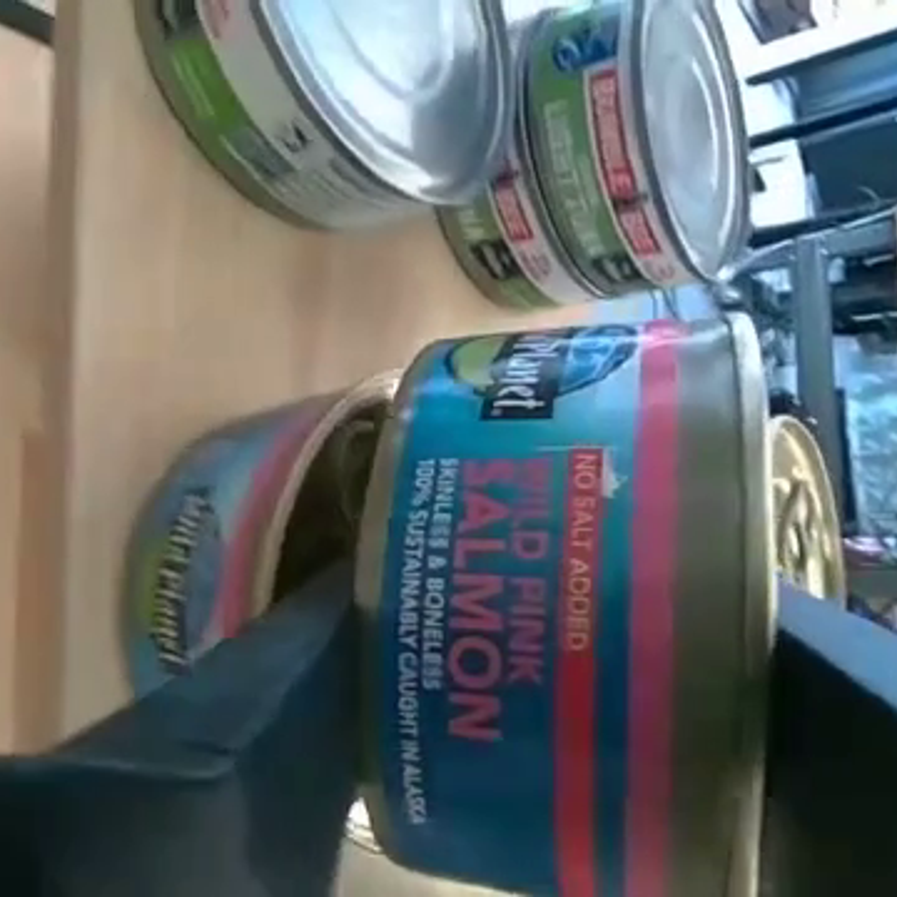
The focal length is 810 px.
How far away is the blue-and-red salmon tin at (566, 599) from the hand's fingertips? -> That's about 2.6 centimeters.
